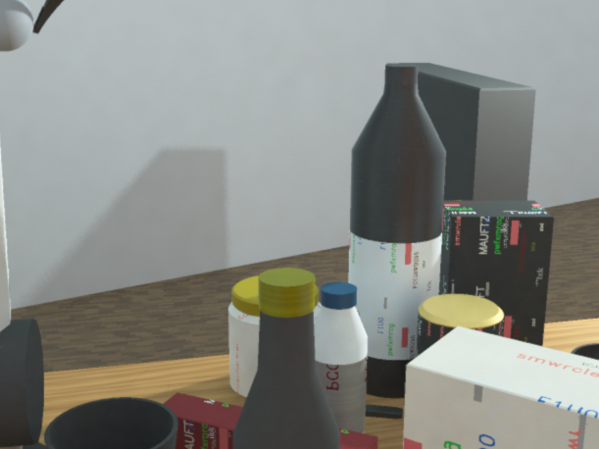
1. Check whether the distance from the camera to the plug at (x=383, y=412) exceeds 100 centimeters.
no
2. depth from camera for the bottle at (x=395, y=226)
76.1 centimeters
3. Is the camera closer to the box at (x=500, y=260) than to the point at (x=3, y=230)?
no
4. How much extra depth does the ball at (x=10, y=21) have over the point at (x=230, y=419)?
11.9 centimeters
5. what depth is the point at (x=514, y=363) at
43.1 centimeters
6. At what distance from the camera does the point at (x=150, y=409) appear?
61.0 centimeters
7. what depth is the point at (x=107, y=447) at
61.7 centimeters
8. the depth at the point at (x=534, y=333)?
85.8 centimeters
